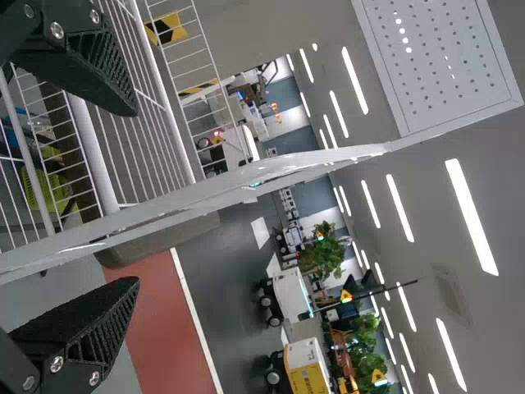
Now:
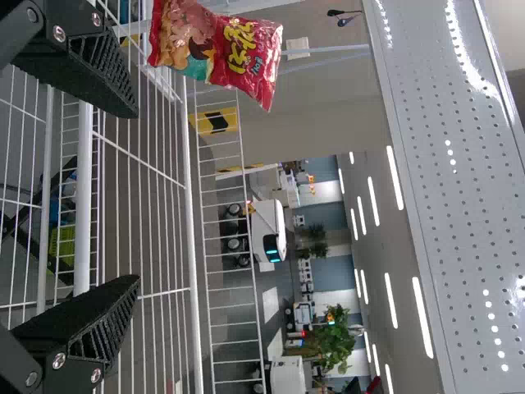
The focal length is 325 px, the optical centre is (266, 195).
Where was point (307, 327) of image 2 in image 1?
[299, 247]
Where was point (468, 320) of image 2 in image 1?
[413, 70]
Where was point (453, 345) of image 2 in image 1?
[402, 94]
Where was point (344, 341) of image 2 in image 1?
[335, 252]
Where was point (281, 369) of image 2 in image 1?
[283, 280]
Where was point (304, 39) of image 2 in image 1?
out of view
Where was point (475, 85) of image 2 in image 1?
out of view
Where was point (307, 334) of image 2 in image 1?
[300, 254]
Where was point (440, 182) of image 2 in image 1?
out of view
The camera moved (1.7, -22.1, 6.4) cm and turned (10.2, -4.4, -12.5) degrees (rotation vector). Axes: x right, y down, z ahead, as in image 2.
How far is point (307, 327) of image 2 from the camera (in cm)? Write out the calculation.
Match in image 1: (299, 247)
Lens distortion: small
With the camera's turn undone = (299, 247) rotated by (-10.2, 4.4, 12.5) degrees = (307, 318)
Parallax in y = 318 − 327 = -9 px, too small to triangulate
Estimated depth ≈ 869.0 cm
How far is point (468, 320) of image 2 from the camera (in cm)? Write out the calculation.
Match in image 1: (413, 70)
Lens distortion: small
With the camera's turn undone = (413, 70) rotated by (-10.2, 4.4, 12.5) degrees = (455, 165)
Parallax in y = 165 − 320 = -155 px
Pixels from centre = 165 − 195 = -30 px
Depth = (focal length × move down − pixels from centre × move ahead) ÷ parallax = (325 × (-22.1) − (-30) × 6.4) ÷ (-155) = (-7182.5 − (-192)) ÷ (-155) = -6990.5 ÷ (-155) = 45.1 cm
